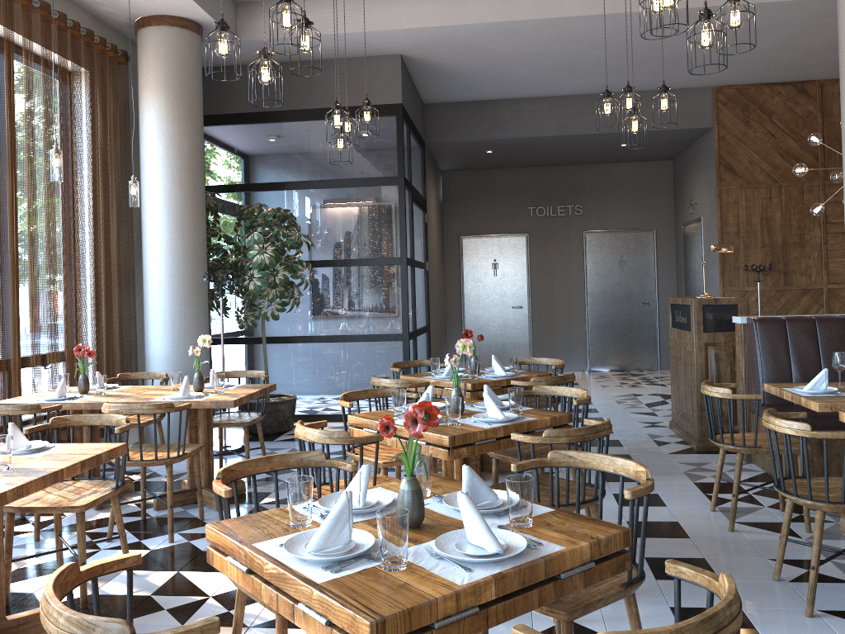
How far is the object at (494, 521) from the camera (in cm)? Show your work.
Opposite edges: (408, 558), (563, 547)
Physical span ~ 38.8 cm
Apparent span = sqrt((563 - 408)**2 + (558 - 547)**2) = 155 px
Focal length ~ 730 px
Distance from the camera = focal length * physical span / apparent span = 730 * 38.8 / 155 = 182.7 cm
